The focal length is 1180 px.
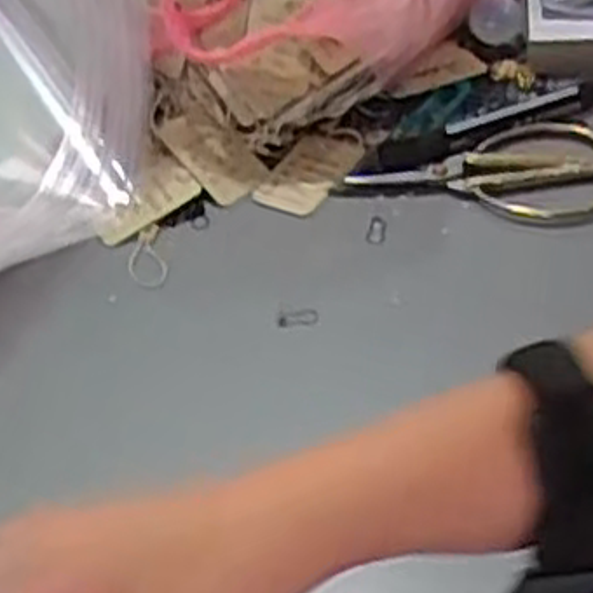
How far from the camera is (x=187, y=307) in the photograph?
63.6 cm

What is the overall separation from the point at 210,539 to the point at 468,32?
19.22 inches

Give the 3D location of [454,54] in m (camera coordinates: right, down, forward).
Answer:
(0.097, -0.148, 0.735)

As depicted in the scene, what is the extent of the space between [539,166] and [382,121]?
99mm

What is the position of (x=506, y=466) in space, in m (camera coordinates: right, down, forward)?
(0.068, 0.055, 0.380)

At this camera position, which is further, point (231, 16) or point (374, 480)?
point (231, 16)

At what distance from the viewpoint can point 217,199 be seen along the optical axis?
68.0 cm

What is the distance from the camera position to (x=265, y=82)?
682 mm

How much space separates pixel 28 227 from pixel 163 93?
117mm

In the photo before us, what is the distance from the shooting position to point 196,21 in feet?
2.233

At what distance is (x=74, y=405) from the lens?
61.1 cm

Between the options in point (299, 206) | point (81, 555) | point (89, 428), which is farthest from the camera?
point (299, 206)

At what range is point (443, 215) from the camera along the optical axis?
66.1cm

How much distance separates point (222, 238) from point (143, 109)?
0.292ft

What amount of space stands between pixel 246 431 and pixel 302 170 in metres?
0.160

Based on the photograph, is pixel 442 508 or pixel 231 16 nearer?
pixel 442 508

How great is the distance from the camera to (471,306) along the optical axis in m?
0.655

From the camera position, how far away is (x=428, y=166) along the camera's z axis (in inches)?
26.53

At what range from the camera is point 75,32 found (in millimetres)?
702

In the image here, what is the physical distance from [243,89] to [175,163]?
5.7cm

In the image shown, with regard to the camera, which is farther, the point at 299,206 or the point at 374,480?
the point at 299,206

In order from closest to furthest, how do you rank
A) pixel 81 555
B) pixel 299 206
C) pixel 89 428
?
pixel 81 555 < pixel 89 428 < pixel 299 206

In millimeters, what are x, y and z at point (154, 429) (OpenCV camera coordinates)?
(-76, 71, 627)
